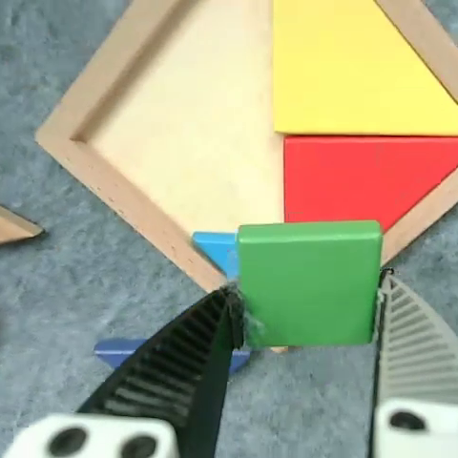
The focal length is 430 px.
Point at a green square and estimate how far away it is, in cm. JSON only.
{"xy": [310, 277], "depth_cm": 11.6}
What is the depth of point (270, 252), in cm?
11.3
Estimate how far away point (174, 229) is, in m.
0.163
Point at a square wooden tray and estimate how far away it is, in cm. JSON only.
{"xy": [111, 182], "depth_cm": 15.6}
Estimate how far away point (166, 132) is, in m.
0.156
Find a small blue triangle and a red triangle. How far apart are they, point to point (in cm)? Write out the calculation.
Small blue triangle: at (216, 254), depth ≈ 16.2 cm
Red triangle: at (368, 182), depth ≈ 15.1 cm
Gap across the image ≈ 6.1 cm
Depth gap = 16.2 - 15.1 = 1.1 cm
Straight-line distance = √(gap across the image² + depth gap²) = √(6.1² + 1.1²) = 6.2 cm
